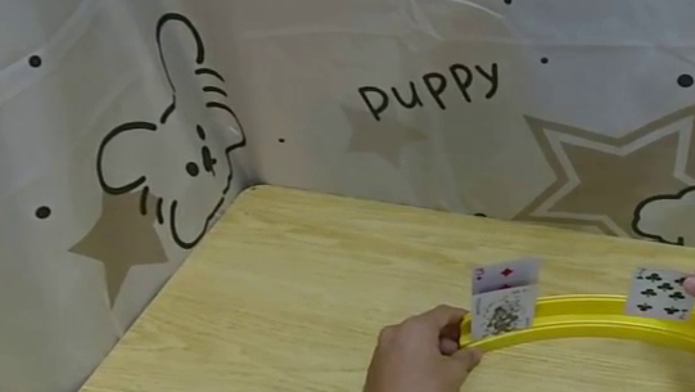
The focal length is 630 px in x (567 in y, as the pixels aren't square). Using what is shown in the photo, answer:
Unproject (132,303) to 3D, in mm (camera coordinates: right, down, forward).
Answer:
(-184, 108, 641)

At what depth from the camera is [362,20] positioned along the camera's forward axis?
1.903 ft

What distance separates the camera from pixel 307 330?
60.2 centimetres

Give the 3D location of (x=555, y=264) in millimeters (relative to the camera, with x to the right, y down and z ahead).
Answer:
(201, 75, 602)

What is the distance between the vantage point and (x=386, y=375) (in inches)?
18.55

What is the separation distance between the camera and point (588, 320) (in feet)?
1.70

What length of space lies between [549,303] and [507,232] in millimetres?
147

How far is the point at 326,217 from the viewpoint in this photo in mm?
714

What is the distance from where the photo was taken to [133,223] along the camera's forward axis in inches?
24.70

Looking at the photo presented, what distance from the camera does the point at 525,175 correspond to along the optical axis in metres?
0.61

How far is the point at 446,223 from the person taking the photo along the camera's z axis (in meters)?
0.68

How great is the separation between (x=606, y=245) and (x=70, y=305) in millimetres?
473

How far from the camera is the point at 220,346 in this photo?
0.60 meters

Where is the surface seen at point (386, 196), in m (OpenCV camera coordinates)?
(0.043, 0.001, 0.714)
